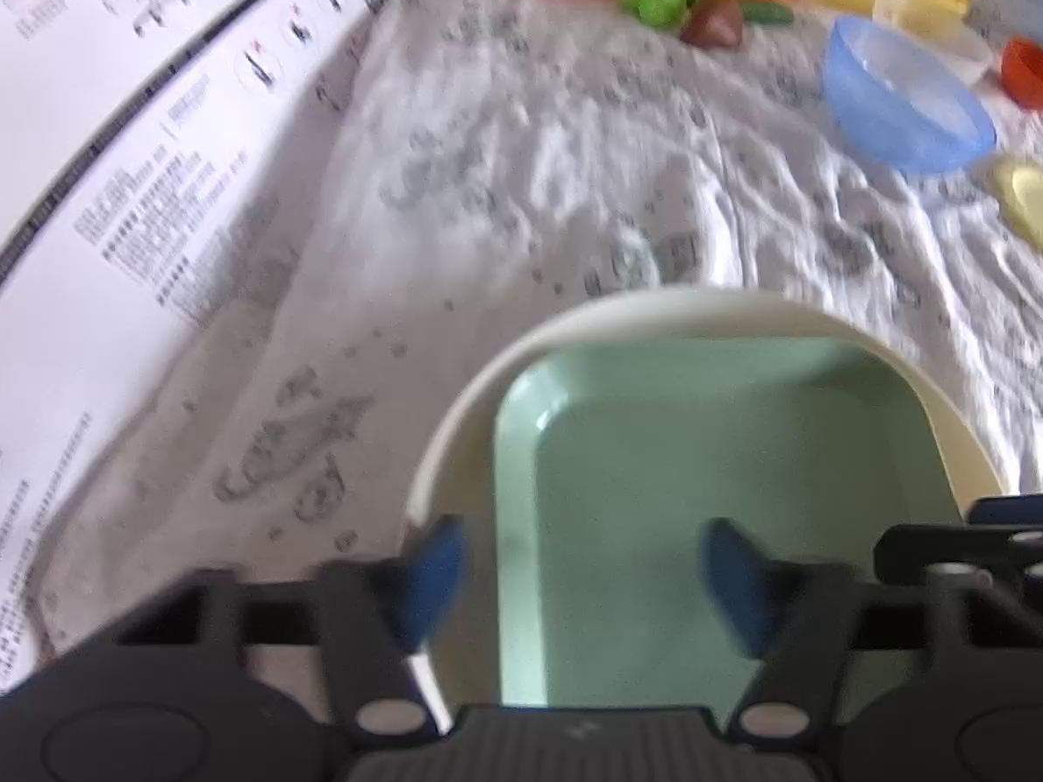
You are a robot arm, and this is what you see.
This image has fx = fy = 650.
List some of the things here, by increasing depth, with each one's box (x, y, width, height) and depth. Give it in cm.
- green square tray: [493, 338, 467, 379]; 19.0 cm
- translucent blue bowl: [822, 16, 175, 158]; 25.6 cm

